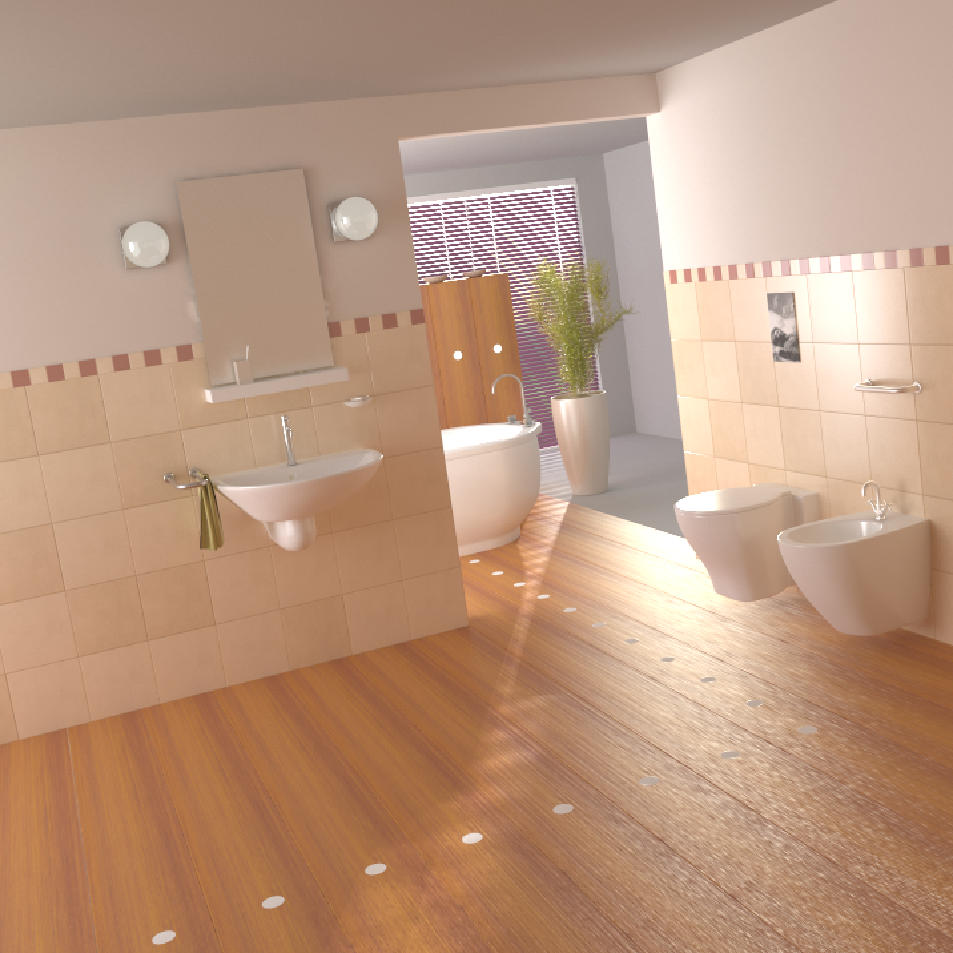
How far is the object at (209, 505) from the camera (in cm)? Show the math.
Opposite edges: (203, 474), (212, 550)
True span ≈ 29.4 cm
Span in the image = sqrt((212 - 203)^2 + (550 - 474)^2) = 77 px
Focal length ≈ 1180 px
Depth = focal length * true span / span in the image = 1180 * 29.4 / 77 = 450.5 cm
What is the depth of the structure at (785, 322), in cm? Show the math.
Opposite edges: (779, 292), (787, 361)
True span ≈ 27.7 cm
Span in the image = sqrt((787 - 779)^2 + (361 - 292)^2) = 69 px
Depth = focal length * true span / span in the image = 1180 * 27.7 / 69 = 473.7 cm
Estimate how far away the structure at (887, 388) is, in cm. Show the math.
Opposite edges: (853, 386), (922, 387)
True span ≈ 24.2 cm
Span in the image = sqrt((922 - 853)^2 + (387 - 386)^2) = 69 px
Depth = focal length * true span / span in the image = 1180 * 24.2 / 69 = 413.9 cm
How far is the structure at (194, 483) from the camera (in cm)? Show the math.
Opposite edges: (164, 481), (208, 477)
True span ≈ 17.0 cm
Span in the image = sqrt((208 - 164)^2 + (481 - 477)^2) = 44 px
Depth = focal length * true span / span in the image = 1180 * 17.0 / 44 = 455.9 cm
